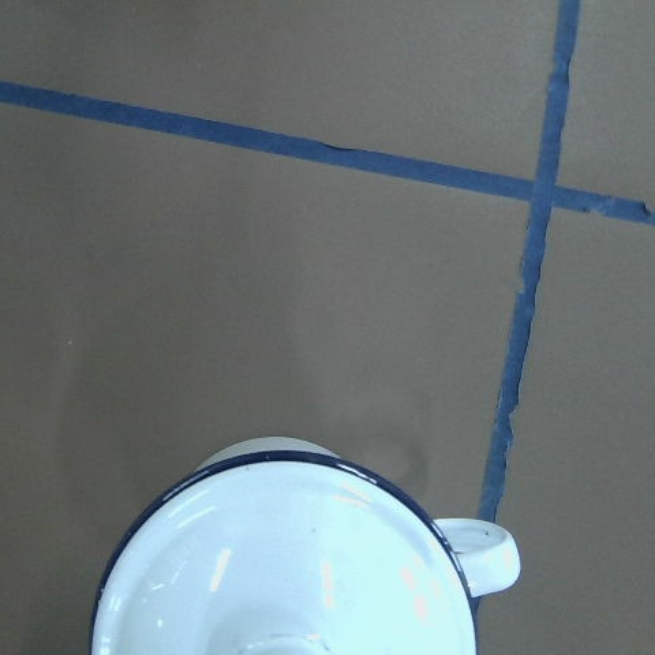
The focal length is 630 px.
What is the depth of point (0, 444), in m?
0.28
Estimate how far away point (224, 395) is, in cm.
28.4
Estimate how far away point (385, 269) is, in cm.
28.6
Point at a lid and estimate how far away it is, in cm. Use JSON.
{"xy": [270, 526], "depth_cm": 17.1}
